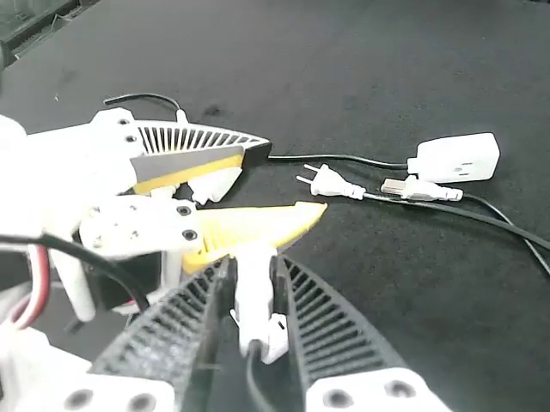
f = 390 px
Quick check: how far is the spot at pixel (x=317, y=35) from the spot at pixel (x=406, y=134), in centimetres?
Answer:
Just about 15.1cm.
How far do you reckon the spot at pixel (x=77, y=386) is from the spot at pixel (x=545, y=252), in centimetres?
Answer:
Around 26.2cm.
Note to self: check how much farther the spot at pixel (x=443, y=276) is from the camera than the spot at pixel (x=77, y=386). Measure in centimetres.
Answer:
About 16.9cm.
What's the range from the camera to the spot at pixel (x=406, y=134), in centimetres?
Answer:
I'd say 30.3cm.
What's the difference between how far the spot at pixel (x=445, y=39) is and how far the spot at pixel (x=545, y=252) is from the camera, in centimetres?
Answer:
Approximately 11.0cm.
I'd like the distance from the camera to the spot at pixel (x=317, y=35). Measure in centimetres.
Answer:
That's 38.6cm.
